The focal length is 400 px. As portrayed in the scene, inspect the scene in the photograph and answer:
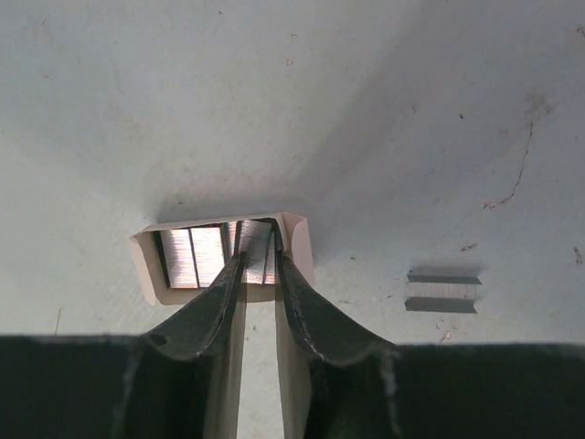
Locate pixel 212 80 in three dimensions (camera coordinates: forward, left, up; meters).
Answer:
(0.141, 0.029, 0.050)

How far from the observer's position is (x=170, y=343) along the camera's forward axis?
0.232ft

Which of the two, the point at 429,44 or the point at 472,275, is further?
the point at 472,275

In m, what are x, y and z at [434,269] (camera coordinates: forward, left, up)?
(0.156, -0.054, -0.019)

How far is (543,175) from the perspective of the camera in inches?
5.56

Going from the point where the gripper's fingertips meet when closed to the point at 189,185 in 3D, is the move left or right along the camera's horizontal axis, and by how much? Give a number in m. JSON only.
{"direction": "left", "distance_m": 0.028}

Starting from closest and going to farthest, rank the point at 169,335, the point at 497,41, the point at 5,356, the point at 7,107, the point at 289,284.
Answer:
the point at 5,356
the point at 169,335
the point at 289,284
the point at 497,41
the point at 7,107

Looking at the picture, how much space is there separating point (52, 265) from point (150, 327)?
0.05 meters

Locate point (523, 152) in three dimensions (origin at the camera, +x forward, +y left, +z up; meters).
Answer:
(0.139, -0.078, 0.023)

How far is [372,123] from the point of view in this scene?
141 mm

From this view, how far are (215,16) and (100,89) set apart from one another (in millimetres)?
52

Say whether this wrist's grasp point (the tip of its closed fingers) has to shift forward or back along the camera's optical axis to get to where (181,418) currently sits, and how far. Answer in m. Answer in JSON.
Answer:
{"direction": "back", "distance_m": 0.100}

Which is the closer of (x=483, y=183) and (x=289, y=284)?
(x=289, y=284)

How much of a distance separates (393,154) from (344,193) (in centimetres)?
2.2

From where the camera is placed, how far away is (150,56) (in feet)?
0.46

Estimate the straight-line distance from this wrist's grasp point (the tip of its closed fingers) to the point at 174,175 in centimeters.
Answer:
4.9

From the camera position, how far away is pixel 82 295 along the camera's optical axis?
176mm

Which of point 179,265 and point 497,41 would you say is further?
point 179,265

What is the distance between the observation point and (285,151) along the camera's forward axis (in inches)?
5.76

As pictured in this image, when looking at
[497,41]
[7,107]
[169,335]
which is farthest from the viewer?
[7,107]

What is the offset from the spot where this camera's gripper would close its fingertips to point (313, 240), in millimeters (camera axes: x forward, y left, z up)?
(8, -21, 8)

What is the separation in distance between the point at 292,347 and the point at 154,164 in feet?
0.35

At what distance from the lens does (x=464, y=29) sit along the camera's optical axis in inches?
5.08

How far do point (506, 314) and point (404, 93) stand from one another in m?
0.09

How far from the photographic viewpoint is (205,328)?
8.0 cm

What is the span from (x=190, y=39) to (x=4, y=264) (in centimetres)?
13.7

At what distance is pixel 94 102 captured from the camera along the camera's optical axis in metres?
0.15
